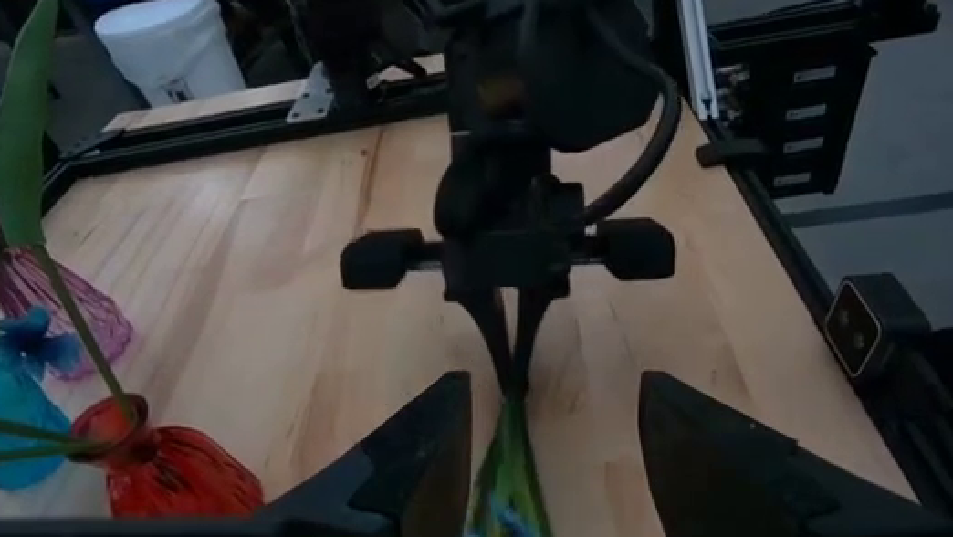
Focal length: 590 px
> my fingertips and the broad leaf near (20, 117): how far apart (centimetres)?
About 24.4 centimetres
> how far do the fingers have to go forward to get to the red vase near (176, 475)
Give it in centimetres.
About 14.8 centimetres
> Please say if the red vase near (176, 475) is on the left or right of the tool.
Left
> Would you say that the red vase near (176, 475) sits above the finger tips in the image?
No
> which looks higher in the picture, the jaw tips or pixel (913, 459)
The jaw tips
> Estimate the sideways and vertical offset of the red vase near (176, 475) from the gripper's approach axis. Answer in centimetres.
Left 17.5 centimetres, down 12.7 centimetres
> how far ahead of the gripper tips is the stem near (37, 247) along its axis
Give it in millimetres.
About 139 millimetres
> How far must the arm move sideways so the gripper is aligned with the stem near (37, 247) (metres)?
Left 0.205 metres
